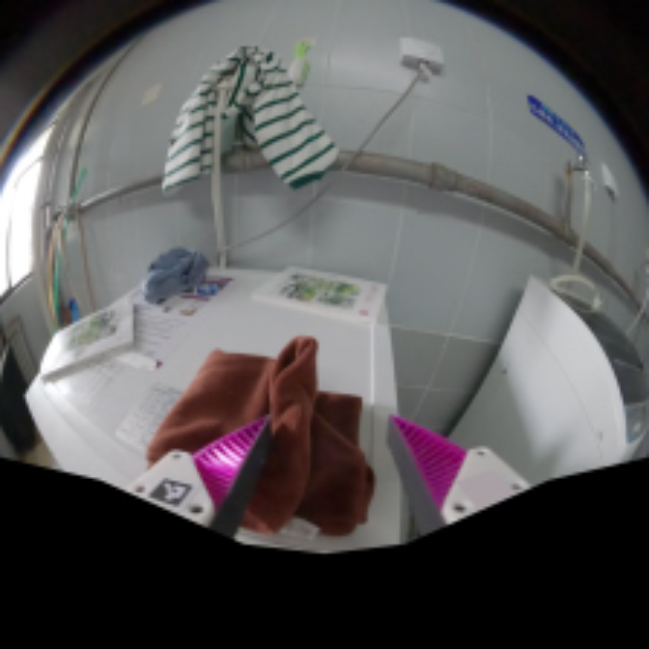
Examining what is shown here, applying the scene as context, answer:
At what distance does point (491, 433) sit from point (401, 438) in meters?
0.570

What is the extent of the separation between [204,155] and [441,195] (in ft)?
1.639

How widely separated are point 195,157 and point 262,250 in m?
0.317

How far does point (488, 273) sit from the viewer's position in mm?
546

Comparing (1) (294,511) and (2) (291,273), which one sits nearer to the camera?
(1) (294,511)

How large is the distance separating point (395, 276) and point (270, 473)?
0.544 metres

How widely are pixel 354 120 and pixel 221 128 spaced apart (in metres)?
0.281

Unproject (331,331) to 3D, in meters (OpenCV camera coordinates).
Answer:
(0.011, 0.013, 0.402)

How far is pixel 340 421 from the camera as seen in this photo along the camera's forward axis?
23.5 centimetres

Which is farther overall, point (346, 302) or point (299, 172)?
point (346, 302)

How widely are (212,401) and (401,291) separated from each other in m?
0.521

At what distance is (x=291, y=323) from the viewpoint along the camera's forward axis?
0.415 m

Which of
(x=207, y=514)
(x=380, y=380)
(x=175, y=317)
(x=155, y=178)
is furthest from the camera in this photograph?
(x=155, y=178)

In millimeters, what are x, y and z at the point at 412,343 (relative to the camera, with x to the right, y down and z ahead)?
(246, 55, 682)

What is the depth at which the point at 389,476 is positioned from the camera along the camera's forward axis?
0.195 m

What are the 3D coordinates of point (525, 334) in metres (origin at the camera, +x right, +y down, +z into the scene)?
(0.453, 0.024, 0.435)

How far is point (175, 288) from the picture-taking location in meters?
0.475

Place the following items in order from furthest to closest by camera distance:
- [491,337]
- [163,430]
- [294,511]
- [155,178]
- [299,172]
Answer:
[491,337]
[155,178]
[299,172]
[163,430]
[294,511]

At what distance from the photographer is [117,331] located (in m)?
0.330

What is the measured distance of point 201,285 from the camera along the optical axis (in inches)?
20.64

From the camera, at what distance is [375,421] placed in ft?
0.826

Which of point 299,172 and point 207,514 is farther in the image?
point 299,172

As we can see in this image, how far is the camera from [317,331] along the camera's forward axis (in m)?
0.399
